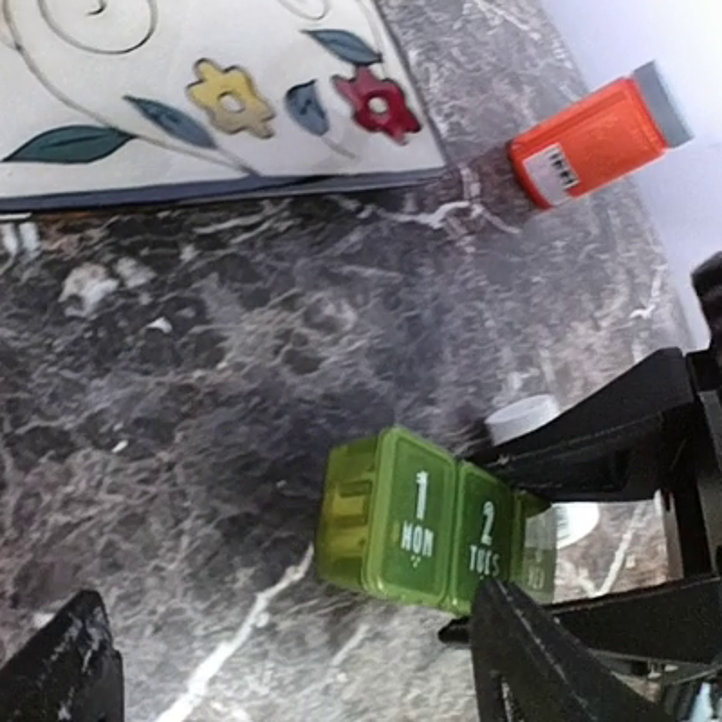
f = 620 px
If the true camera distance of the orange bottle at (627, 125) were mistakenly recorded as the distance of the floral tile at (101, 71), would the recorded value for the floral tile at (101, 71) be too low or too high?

too high

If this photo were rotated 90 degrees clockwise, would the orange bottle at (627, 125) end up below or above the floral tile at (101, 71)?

below

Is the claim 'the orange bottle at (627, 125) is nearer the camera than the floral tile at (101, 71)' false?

yes

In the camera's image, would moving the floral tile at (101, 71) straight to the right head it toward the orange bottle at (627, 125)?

yes

